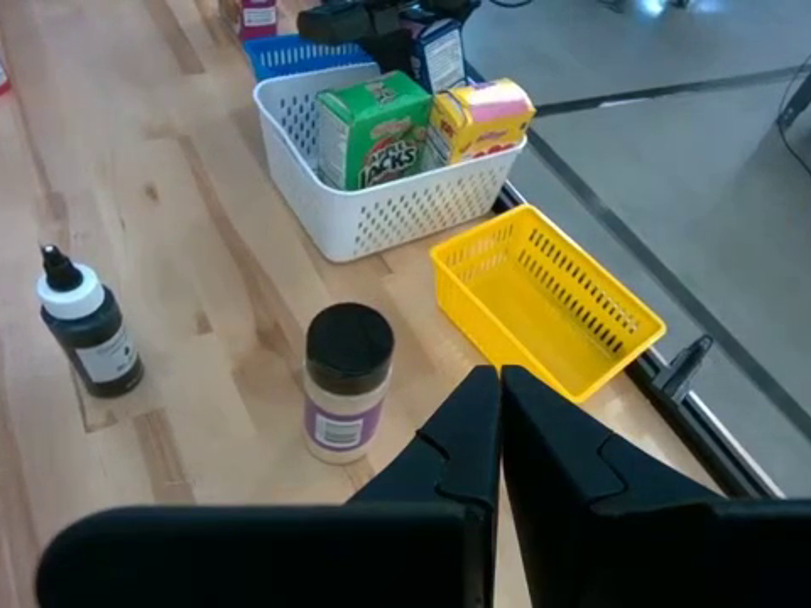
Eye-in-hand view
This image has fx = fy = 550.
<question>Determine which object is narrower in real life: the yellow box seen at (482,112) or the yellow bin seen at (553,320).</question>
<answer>The yellow box.</answer>
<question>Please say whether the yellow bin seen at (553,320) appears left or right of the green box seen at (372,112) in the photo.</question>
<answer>Right.</answer>
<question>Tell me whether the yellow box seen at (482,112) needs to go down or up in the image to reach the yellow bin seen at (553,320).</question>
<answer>Down.</answer>
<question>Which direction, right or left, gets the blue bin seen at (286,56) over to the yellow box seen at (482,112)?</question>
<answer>Right.</answer>
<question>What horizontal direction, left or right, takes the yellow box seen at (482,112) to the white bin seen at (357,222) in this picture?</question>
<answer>Left.</answer>
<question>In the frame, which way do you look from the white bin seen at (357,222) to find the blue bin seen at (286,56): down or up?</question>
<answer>Up.</answer>
